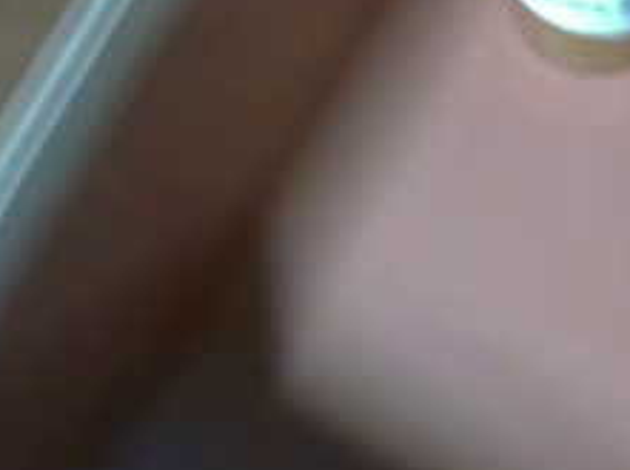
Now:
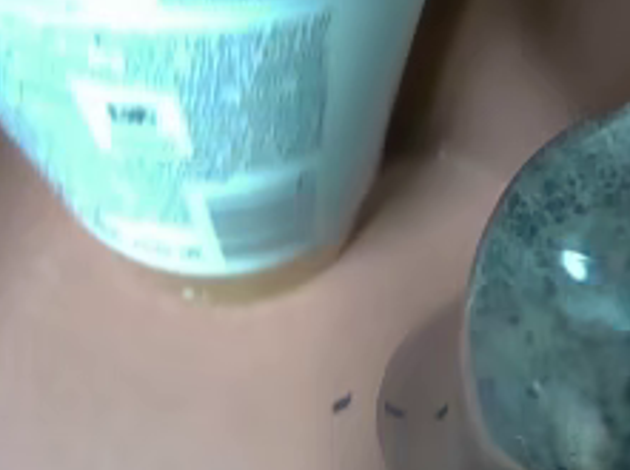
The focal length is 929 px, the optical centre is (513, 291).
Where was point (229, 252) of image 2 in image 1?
[625, 7]
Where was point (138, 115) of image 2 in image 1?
out of view
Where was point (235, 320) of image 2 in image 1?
[604, 88]
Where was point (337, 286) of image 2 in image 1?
out of view
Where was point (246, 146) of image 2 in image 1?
out of view
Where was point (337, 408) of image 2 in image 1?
out of view
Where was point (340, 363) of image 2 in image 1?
out of view
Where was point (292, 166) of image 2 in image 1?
out of view
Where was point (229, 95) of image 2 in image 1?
out of view
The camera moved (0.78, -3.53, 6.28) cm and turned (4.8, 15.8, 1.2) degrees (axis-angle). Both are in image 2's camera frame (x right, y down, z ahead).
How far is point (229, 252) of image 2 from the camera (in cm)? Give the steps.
Same point in image 1: (625, 7)
Lens distortion: small
With the camera's turn undone = (625, 7) rotated by (-4.8, -15.8, -1.2) degrees = (362, 90)
Shift in y = 90 - 252 = -162 px
Pixels from centre = 90 - 291 = -201 px
Depth = (focal length * move down - pixels from centre * move ahead) / shift = (929 * (-3.53) - (-201) * 6.28) / (-162) = (-3279.37 - (-1262.28)) / (-162) = -2017.09 / (-162) = 12.5 cm
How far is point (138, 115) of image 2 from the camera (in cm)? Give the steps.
Same point in image 1: out of view, so can't triangulate
Depth ~ 8.5 cm
